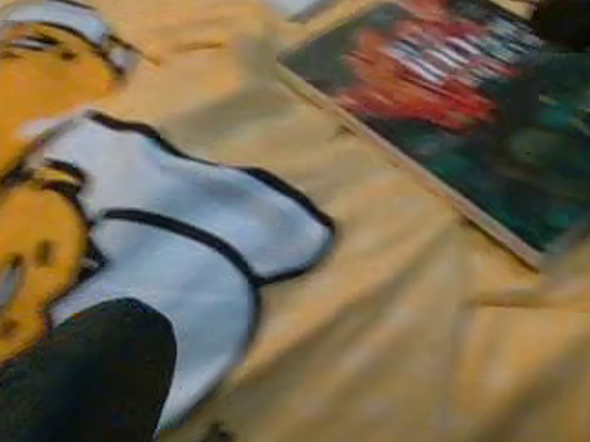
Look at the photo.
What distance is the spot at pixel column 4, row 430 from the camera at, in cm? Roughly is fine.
approximately 7cm
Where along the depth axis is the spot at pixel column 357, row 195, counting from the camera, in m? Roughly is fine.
approximately 0.36m
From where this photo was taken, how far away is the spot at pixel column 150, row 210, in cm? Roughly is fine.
approximately 34cm
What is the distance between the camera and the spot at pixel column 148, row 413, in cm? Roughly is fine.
approximately 9cm
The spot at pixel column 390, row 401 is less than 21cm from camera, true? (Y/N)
N
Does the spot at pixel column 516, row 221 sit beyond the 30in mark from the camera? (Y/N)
N
